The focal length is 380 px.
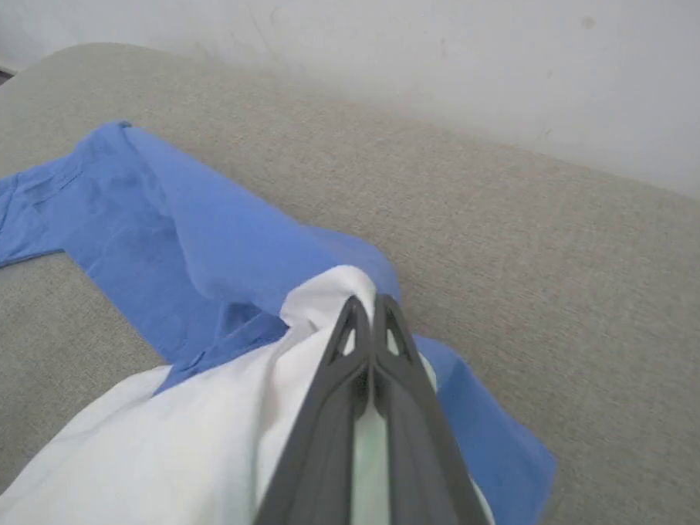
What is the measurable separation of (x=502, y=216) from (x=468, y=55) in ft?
0.702

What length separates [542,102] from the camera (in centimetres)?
35.5

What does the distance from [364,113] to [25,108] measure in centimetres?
35.7

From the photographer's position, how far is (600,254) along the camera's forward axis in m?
0.213

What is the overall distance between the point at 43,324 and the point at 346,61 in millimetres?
395

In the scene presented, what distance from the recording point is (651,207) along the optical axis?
0.232 m

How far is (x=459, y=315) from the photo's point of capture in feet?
0.656

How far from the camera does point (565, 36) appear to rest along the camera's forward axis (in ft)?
0.980

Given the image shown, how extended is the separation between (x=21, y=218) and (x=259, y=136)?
18.6 centimetres

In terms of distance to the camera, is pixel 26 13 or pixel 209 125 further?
pixel 26 13

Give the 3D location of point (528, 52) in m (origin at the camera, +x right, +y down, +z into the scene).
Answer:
(0.159, -0.189, 0.326)

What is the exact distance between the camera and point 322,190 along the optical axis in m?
0.264

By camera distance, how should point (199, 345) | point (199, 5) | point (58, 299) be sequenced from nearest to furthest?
point (199, 345) < point (58, 299) < point (199, 5)

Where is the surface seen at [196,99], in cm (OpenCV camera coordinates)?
(-14.3, -15.1, 35.8)

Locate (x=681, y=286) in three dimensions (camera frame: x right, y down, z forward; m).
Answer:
(0.183, 0.013, 0.196)

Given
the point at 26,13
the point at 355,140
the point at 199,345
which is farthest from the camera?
the point at 26,13

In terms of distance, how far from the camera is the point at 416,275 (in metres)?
0.217

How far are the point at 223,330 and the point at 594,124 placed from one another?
0.370m

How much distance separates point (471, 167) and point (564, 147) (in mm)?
186

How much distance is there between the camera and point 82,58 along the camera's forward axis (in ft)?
1.506

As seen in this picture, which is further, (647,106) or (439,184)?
(647,106)

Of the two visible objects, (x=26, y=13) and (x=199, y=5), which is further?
(x=26, y=13)

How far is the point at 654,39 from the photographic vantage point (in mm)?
265
